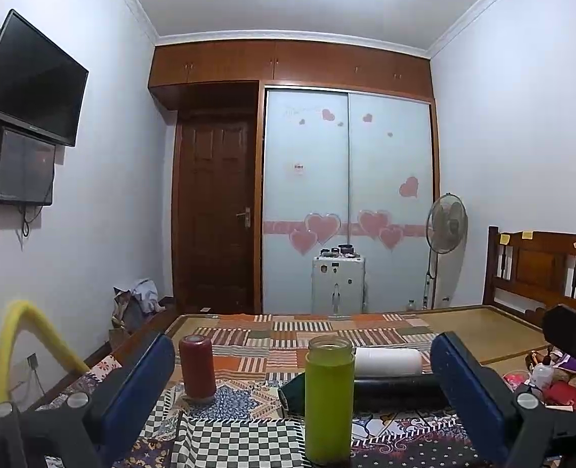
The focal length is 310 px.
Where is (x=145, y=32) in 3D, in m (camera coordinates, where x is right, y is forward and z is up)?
(-1.214, 1.995, 1.690)

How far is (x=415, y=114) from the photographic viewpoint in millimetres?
2412

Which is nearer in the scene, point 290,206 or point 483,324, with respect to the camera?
point 483,324

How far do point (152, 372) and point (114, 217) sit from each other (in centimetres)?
218.0

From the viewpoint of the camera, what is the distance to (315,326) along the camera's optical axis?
145.6cm

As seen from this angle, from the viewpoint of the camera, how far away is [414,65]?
7.819 feet

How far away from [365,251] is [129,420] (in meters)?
2.465

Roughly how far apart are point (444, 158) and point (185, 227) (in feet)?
8.179

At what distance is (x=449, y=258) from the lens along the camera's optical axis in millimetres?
2238

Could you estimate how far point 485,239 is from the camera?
177.9cm

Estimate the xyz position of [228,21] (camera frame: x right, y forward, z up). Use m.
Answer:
(-0.518, 2.101, 1.761)

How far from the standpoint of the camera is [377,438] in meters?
0.373

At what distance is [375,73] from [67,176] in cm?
244.5

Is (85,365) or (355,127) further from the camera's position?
(355,127)

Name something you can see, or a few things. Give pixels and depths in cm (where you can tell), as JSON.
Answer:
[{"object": "black cup", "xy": [396, 392], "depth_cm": 43.6}, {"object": "yellow tube", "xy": [5, 345]}, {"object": "red cup", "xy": [197, 366], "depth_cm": 47.6}, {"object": "green cup", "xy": [330, 399], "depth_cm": 32.2}, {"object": "white cup", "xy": [388, 362], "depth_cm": 50.7}]

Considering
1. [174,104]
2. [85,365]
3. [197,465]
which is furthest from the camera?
[174,104]

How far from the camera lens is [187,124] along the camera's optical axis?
9.712ft

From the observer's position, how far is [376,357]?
522mm
